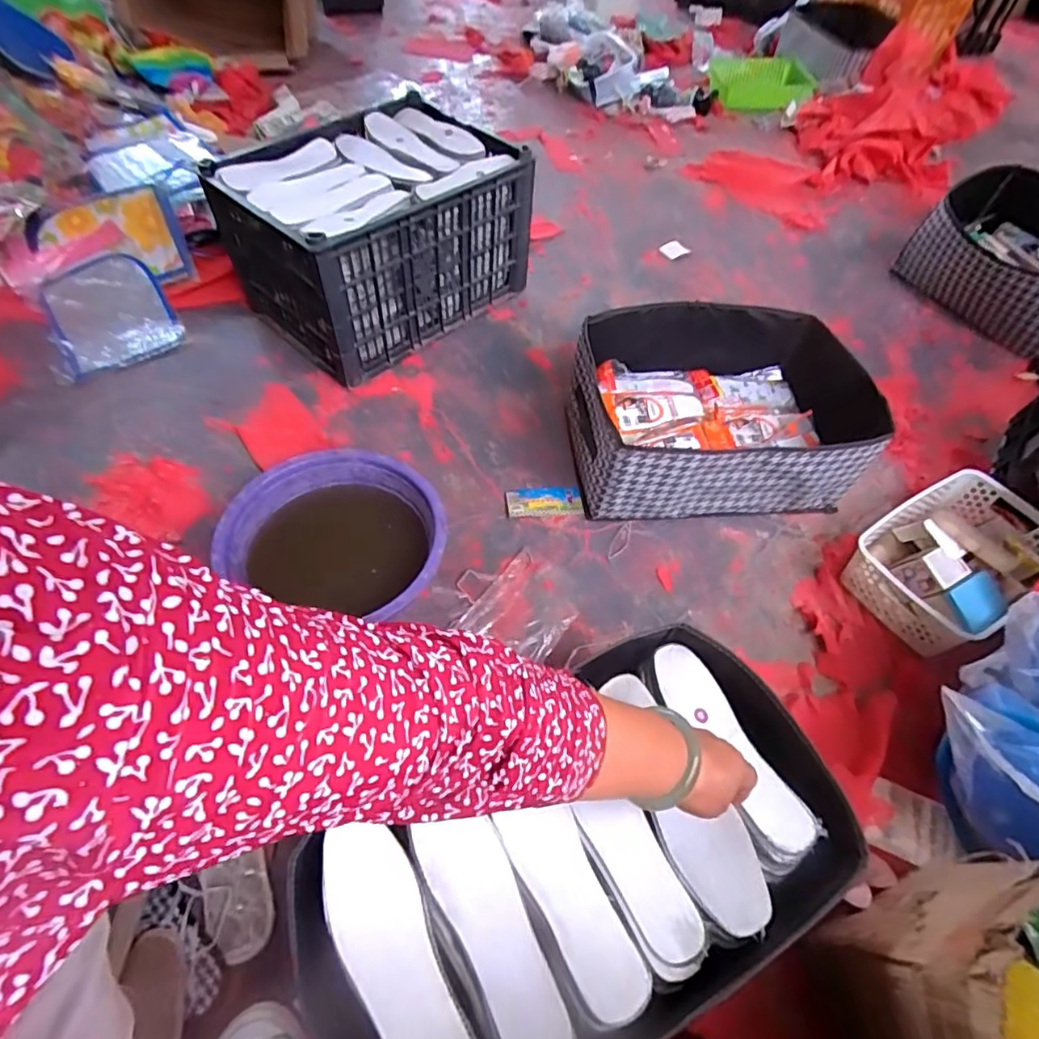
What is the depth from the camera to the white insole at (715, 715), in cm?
59.4
